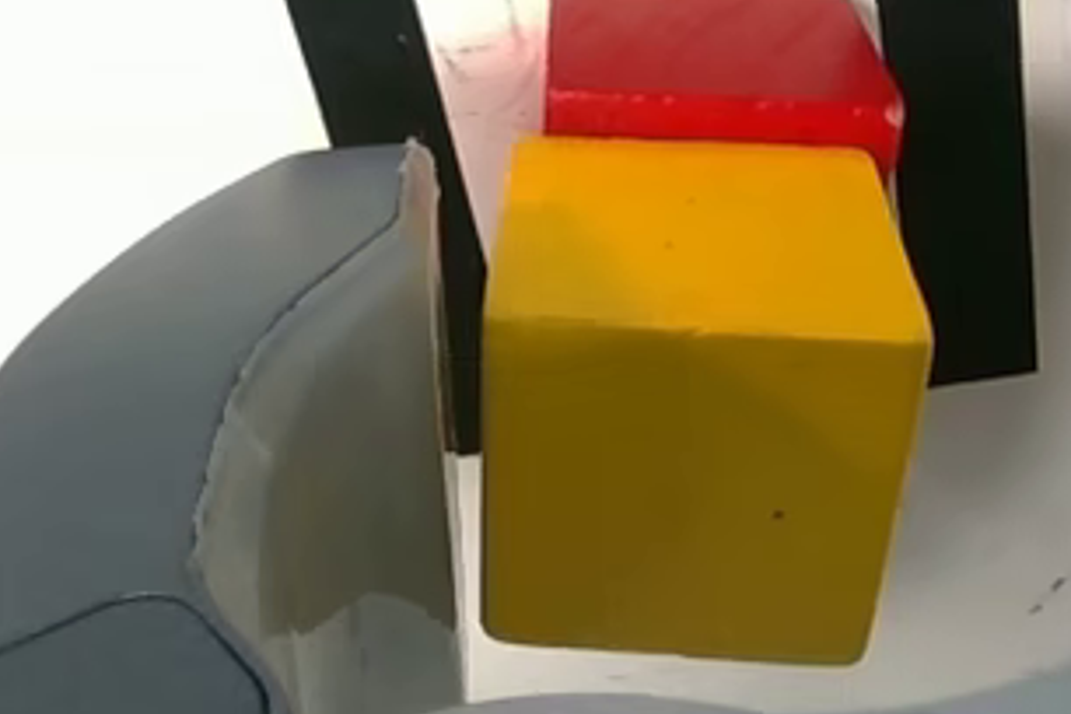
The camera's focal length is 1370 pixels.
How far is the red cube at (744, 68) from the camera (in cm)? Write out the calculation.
Physical size ≈ 4.0 cm
Endpoints: (552, 46), (893, 86)
Apparent size = √((893 - 552)² + (86 - 46)²) = 343 px
Distance from the camera = focal length · physical size / apparent size = 1370 · 4.0 / 343 = 16.0 cm
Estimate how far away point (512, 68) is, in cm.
19.5
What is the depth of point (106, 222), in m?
0.215
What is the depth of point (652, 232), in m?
0.137
